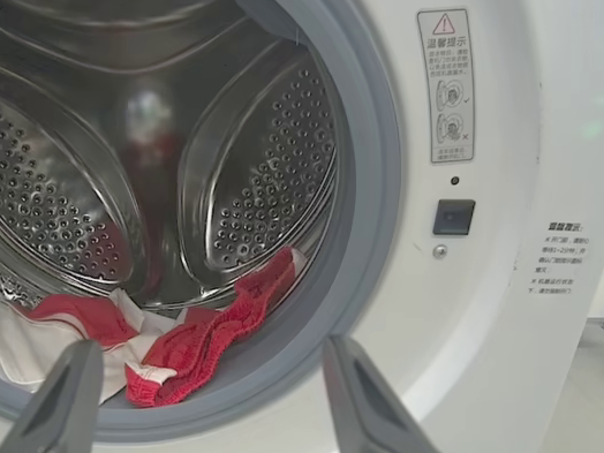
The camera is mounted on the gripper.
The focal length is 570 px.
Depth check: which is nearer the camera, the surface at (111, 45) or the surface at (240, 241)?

the surface at (111, 45)

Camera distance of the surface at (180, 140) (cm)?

61.2 cm

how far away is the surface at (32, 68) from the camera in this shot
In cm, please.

55.4 cm

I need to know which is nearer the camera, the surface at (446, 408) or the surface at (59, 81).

the surface at (446, 408)

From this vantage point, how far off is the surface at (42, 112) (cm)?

56.3 cm

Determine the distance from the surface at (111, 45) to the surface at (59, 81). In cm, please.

6.5 cm

